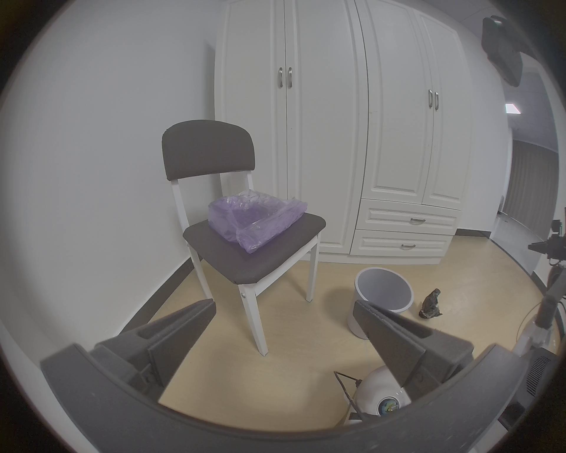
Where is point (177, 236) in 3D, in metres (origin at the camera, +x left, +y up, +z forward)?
(0.619, -0.056, 0.786)

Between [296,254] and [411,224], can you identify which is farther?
[411,224]

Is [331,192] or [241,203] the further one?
[331,192]

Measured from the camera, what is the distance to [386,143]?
0.609m

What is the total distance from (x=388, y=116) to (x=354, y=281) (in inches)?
35.51

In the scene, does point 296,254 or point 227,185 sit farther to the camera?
point 227,185

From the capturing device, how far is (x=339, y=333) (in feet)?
1.763

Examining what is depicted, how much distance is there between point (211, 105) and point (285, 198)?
2.950 feet

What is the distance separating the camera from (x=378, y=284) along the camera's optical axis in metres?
0.574

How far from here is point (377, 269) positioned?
56.5 centimetres

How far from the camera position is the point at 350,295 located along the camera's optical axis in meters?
0.726

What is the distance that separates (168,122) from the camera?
57.4 centimetres

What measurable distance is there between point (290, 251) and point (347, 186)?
56.5cm

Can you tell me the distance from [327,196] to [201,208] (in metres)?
0.814

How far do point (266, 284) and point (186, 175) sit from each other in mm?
435

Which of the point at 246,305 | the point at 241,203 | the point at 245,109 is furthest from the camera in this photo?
the point at 245,109

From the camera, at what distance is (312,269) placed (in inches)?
24.35

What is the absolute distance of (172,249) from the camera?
752 mm

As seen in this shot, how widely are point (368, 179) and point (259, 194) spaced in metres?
0.561

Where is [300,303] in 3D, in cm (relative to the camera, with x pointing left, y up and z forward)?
(-8.5, -37.1, 70.0)

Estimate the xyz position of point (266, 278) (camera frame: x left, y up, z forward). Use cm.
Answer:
(3.8, -12.1, 35.0)

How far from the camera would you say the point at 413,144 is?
57.4 cm

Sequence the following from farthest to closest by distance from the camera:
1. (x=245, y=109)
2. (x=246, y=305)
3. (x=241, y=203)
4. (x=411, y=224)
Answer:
(x=411, y=224), (x=245, y=109), (x=241, y=203), (x=246, y=305)
